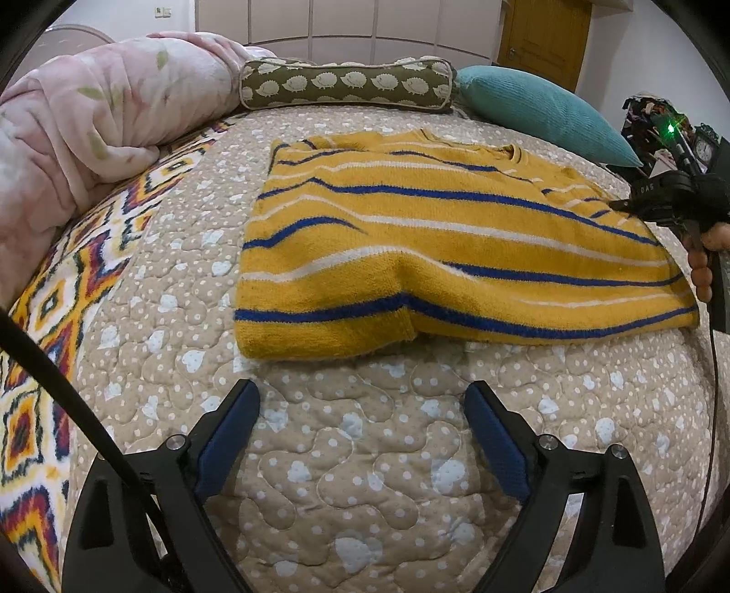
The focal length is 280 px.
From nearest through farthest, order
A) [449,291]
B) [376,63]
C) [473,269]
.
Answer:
[449,291]
[473,269]
[376,63]

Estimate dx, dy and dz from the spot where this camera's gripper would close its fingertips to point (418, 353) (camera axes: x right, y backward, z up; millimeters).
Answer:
(27, -6, 11)

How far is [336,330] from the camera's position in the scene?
0.395 ft

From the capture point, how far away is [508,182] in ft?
0.587

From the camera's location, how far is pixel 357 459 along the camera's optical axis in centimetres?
10.3

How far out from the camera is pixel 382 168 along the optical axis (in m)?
0.161

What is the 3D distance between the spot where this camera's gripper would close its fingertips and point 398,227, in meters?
0.077

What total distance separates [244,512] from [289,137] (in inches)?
15.72

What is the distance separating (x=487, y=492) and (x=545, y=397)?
0.061m

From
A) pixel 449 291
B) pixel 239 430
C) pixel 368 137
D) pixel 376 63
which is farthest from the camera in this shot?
pixel 376 63

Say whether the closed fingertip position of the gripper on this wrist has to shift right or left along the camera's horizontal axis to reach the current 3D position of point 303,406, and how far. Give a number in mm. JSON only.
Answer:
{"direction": "left", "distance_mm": 26}

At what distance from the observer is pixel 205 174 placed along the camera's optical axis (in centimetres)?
25.6

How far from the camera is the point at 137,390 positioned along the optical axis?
10.8 centimetres

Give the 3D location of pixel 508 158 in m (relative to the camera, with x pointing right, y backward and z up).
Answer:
(0.195, -0.305, 0.199)

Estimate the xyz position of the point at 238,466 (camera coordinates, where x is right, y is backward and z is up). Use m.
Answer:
(-0.052, -0.096, -0.067)

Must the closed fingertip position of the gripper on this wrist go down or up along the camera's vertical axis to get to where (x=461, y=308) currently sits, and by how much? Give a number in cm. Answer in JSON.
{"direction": "up", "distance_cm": 3.4}

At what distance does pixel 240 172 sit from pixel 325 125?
18.1 centimetres

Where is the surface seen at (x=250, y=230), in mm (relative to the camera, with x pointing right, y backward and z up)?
(-65, -150, 44)

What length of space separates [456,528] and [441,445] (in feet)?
0.128

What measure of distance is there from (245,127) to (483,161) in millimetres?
380

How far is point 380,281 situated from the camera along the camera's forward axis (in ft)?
0.370

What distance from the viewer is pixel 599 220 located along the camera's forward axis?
7.19 inches

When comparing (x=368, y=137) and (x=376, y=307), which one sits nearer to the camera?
(x=376, y=307)

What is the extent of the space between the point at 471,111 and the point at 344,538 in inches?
28.09

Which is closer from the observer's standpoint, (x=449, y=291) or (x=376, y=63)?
(x=449, y=291)

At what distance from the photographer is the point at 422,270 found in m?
0.113
